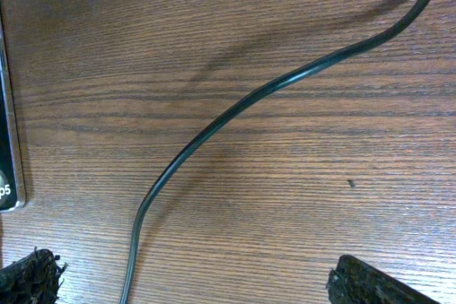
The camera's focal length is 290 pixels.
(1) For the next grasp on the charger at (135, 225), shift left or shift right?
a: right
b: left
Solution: b: left
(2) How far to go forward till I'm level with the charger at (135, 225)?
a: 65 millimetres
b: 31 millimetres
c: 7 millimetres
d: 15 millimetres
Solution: a: 65 millimetres
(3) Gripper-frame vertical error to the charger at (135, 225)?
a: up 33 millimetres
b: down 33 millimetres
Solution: b: down 33 millimetres
